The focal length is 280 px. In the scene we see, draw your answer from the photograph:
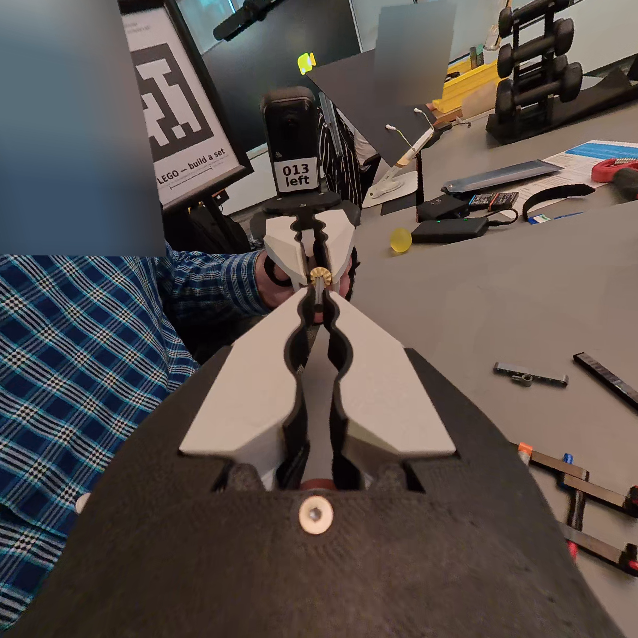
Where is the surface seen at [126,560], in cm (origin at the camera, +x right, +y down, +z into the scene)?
(-3.0, 3.7, 4.4)

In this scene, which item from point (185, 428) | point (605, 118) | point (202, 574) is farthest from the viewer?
point (605, 118)

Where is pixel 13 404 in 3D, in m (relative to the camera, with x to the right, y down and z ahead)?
(-0.185, 0.052, 0.172)

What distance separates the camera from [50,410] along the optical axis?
187mm

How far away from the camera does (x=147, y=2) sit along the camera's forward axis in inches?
18.81

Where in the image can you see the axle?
[318,297]

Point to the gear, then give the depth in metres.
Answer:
(318, 274), 0.157 metres

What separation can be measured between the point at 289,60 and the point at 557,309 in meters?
3.70

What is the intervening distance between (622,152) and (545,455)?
0.67m

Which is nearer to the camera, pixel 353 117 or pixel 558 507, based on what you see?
pixel 558 507

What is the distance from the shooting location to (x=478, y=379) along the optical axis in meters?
0.28

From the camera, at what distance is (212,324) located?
0.40m

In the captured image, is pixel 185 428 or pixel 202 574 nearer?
pixel 202 574

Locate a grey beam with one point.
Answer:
[530,374]

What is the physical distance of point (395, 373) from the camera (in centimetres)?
8.4

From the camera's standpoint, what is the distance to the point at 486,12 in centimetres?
334.3

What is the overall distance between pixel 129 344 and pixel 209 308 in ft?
0.43

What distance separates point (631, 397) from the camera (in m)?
0.21

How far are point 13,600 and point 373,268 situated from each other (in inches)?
20.80

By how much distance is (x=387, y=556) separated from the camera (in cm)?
4.5
